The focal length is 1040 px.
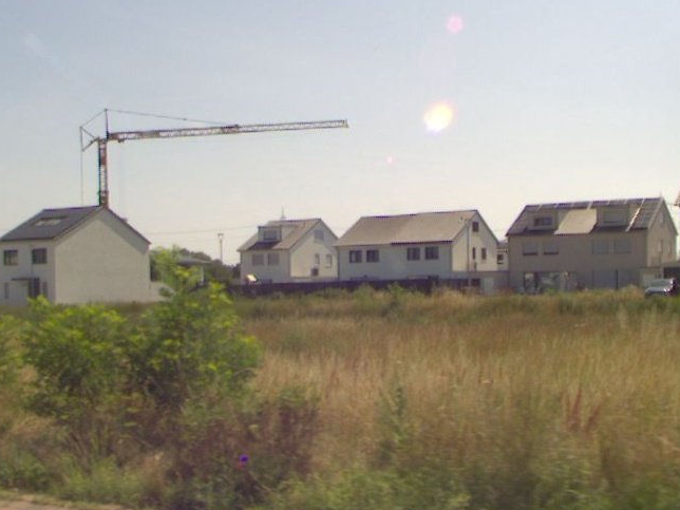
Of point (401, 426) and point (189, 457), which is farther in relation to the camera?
point (401, 426)

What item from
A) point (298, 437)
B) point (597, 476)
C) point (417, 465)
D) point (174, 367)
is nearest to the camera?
point (597, 476)

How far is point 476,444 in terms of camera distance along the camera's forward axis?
639 centimetres

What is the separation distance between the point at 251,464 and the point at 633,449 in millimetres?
2327

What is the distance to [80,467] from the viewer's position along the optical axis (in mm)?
7272

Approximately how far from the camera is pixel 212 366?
8293 millimetres

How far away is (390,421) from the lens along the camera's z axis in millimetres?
7668

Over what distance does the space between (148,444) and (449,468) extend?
9.12ft

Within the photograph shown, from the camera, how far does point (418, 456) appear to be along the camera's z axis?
21.4 ft

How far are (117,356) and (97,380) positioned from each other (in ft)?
0.94

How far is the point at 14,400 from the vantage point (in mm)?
10399

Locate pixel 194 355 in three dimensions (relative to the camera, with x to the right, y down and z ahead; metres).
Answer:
(-1.26, 0.84, 8.90)

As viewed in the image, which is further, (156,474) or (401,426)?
(401,426)

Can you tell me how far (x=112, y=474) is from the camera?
7032 millimetres

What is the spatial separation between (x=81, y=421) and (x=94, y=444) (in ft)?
1.24

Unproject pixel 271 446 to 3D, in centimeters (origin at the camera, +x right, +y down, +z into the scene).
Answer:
(-45, 120, 671)

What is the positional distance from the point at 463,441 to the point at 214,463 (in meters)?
1.63

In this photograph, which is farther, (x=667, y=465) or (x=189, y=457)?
(x=189, y=457)

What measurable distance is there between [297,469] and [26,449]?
2.27 meters

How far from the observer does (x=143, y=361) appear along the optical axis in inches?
334

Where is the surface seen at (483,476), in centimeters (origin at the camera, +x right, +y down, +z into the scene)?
(85, 127, 617)

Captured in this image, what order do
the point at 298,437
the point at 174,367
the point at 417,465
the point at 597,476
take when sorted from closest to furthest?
the point at 597,476
the point at 417,465
the point at 298,437
the point at 174,367

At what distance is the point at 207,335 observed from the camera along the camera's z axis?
8793 mm
